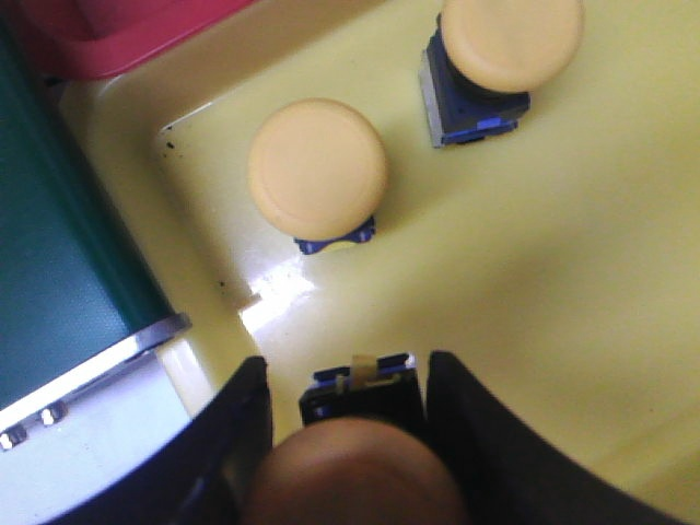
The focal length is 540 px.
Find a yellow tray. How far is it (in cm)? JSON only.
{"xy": [533, 252], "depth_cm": 22.2}
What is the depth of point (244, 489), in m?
0.09
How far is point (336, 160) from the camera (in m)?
0.15
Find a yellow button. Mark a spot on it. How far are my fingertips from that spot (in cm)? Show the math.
Where the fingertips would meet: at (360, 397), depth ~ 11.7 cm
Yellow button: at (317, 161), depth ~ 14.7 cm
Forward = object depth - fingertip depth = 14.7 - 11.7 = 3.0 cm
Right of the fingertips ~ -1.1 cm
Down from the fingertips ~ -5.6 cm
Distance = sqrt(forward**2 + right**2 + down**2) = sqrt(3.0**2 + (-1.1)**2 + (-5.6)**2) = 6.4 cm
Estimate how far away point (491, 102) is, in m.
0.18
